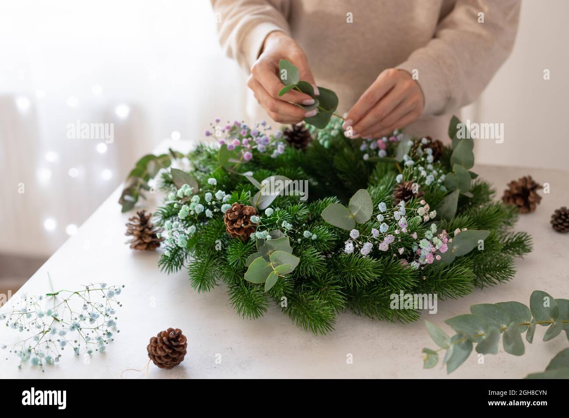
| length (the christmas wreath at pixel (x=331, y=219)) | 412 millimetres |
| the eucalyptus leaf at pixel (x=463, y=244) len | 54 millimetres |
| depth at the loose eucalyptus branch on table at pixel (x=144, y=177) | 1039 millimetres |
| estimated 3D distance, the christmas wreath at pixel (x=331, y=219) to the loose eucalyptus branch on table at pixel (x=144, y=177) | 351 millimetres |
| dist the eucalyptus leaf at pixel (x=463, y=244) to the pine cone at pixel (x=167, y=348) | 299 millimetres |
